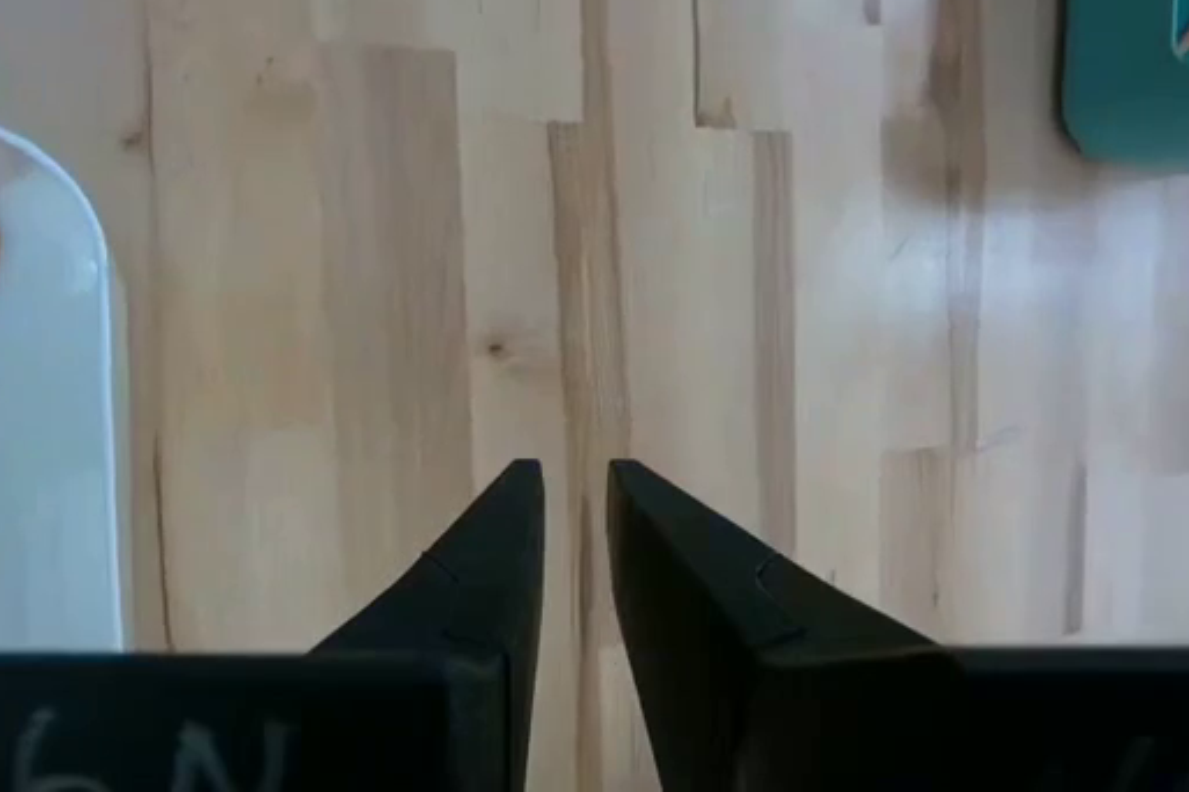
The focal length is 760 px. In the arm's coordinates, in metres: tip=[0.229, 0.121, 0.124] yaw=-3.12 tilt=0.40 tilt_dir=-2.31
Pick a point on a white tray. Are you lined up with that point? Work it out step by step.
White tray: at (17, 587)
Where the gripper would land: (430, 396)
Error right in the picture ≈ -0.113 m
Error up in the picture ≈ -0.047 m
Picture right, in the arm's axes = (cos(yaw), sin(yaw)) = (cos(-3.12), sin(-3.12)) = (-1.000, -0.022)
Picture up, in the arm's axes = (-sin(yaw), cos(yaw)) = (0.022, -1.000)
Move = error right × picture right + error up × picture up = -0.113 × (-1.000, -0.022) + (-0.047) × (0.022, -1.000) = (0.112, 0.049) m
New position = tip + move = (0.229, 0.121) + (0.112, 0.049) = (0.341, 0.170) m
Distance to move = √(0.112² + 0.049²) = 0.122 m
Lined up (within 0.02 m)? 0.122 ≥ 0.02, so no
